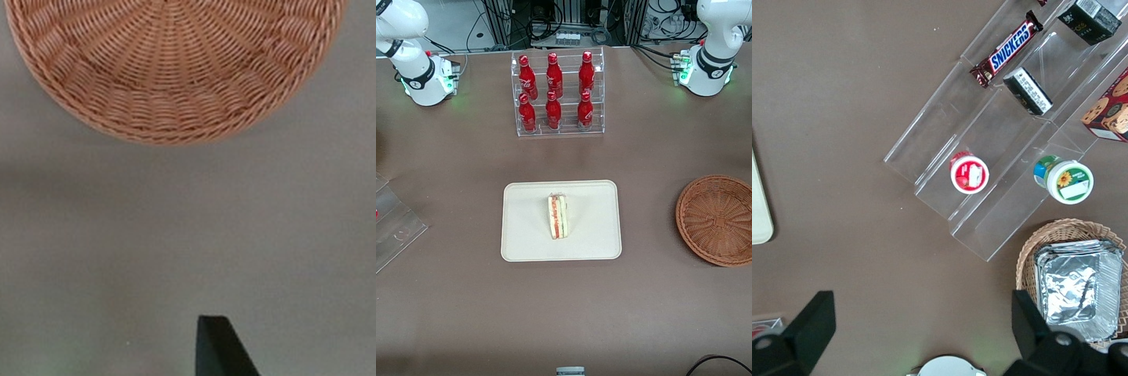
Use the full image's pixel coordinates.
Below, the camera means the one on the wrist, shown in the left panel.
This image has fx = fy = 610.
How far does the point at (207, 327) sit from the point at (193, 174)? In millimetres, please. Roughly is fine. Answer in JSON.
Answer: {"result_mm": 507}
Which one is more in the foreground, the point at (275, 187) or the point at (251, 100)? Answer in JSON.
Answer: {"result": "point at (251, 100)"}
More than 2000 mm between the camera and the point at (193, 174)? Answer in JSON.
Answer: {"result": false}
Along the optical axis, what's the offset from the point at (207, 327) to the point at (260, 94)? In millimetres, please. Roughly is fine. Answer in JSON.
Answer: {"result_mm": 427}
What depth would a depth sensor at the camera report for the point at (213, 192)? In millimetres, please. Roughly is fine. Answer in JSON.
Answer: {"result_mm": 659}
What is the distance between the point at (213, 192) and the point at (99, 162), measured point to point? In millimetres, please. Roughly is fine. Answer in JSON.
Answer: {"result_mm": 124}
